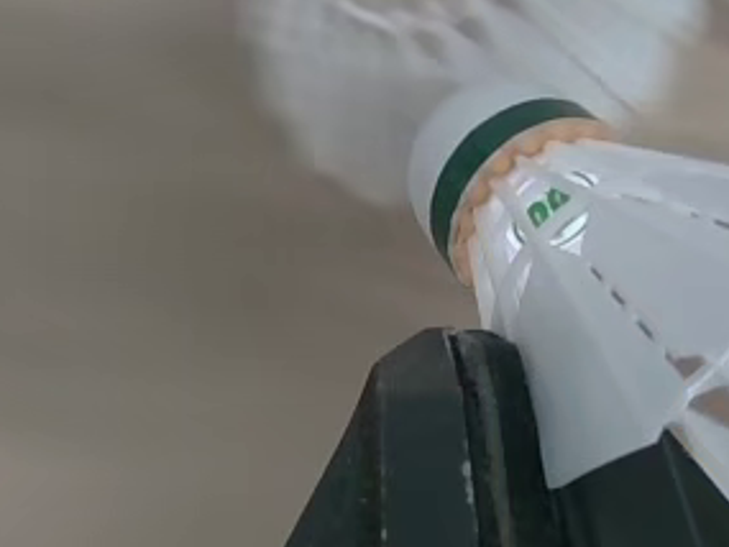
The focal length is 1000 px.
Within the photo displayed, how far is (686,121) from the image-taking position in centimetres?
16.5

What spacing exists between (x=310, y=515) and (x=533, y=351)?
25mm

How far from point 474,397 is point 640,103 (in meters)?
0.088

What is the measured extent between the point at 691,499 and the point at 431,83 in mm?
101

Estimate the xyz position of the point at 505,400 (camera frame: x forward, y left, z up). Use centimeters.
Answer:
(7.5, -1.0, -0.9)

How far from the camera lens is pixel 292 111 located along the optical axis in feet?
0.535

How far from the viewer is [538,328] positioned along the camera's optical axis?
8.7cm

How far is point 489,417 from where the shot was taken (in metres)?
0.072

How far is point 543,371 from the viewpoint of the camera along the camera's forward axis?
0.079 metres

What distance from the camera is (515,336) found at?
8.8 centimetres

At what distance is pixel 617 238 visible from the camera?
98 mm

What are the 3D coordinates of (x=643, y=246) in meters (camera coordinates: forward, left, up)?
(0.098, -0.027, 0.003)

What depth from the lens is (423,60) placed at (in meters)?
0.157

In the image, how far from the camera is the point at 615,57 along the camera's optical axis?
149 mm

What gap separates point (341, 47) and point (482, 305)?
7.4 centimetres

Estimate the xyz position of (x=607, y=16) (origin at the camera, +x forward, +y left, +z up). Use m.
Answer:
(0.151, -0.037, 0.039)
